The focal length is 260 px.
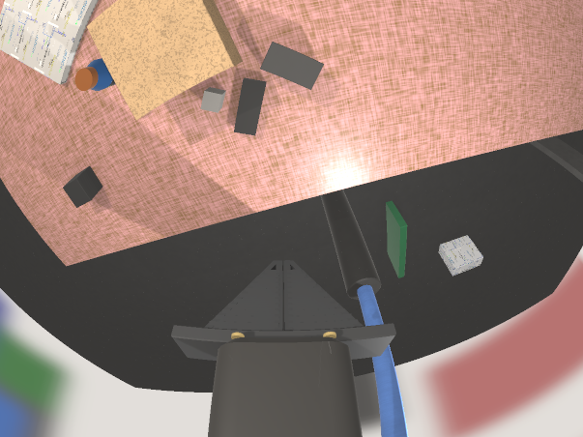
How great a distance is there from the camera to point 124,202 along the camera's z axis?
1.446ft

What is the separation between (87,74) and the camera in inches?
8.25

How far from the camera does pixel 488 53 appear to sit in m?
0.300

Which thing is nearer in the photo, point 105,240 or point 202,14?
point 202,14

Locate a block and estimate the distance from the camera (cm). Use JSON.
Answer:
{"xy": [249, 106], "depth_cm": 34.3}

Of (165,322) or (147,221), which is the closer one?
(147,221)

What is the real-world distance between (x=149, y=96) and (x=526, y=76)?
65.9 cm

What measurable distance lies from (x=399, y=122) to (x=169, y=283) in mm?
2010

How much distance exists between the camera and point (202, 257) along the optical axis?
1720mm

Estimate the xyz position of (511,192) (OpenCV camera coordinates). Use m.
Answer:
(1.769, -0.196, 1.559)

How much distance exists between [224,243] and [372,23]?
60.32 inches

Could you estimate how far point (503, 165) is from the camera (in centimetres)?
140.5

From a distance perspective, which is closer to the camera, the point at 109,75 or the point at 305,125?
the point at 109,75

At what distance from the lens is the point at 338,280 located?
6.451 ft

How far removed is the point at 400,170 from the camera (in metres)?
0.442

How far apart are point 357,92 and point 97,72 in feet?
1.194

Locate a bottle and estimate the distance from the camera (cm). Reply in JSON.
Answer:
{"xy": [94, 76], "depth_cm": 21.6}

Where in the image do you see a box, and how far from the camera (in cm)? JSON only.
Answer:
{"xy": [291, 65], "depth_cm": 28.2}

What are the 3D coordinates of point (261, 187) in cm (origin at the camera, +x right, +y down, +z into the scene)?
(-5.2, -5.4, 44.6)

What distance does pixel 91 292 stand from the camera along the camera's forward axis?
1967 mm
